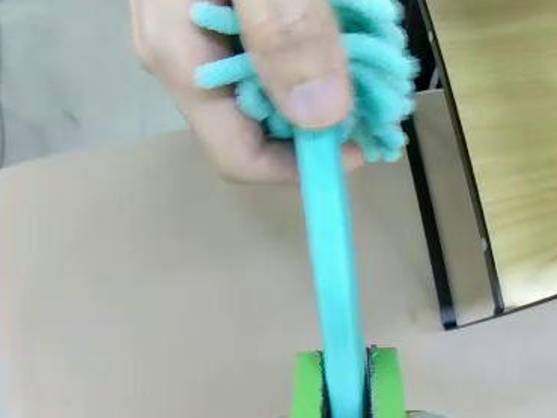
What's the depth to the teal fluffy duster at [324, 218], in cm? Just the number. 12.7
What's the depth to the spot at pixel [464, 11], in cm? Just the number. 30.2
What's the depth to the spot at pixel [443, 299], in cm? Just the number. 41.2
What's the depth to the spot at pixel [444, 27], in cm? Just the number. 30.0
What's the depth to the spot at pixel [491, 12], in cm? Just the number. 30.0
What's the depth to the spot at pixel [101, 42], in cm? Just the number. 163.7
